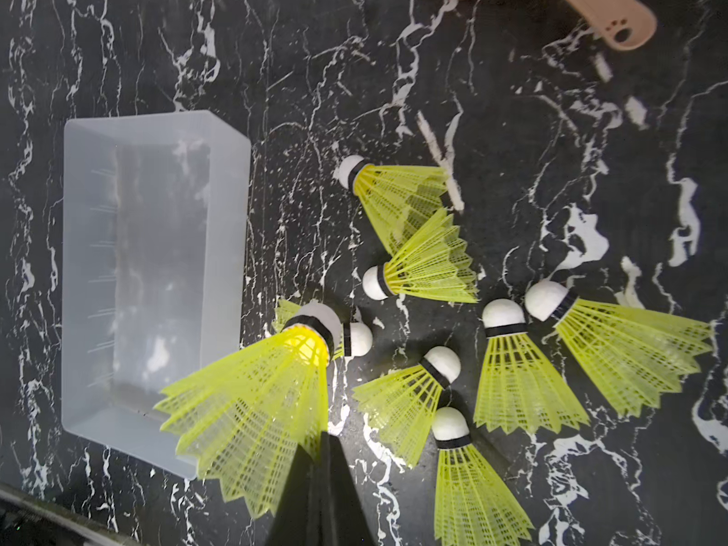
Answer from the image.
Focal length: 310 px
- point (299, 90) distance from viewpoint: 272mm
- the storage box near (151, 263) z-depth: 309mm
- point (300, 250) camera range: 279mm
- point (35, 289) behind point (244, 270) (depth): 60mm
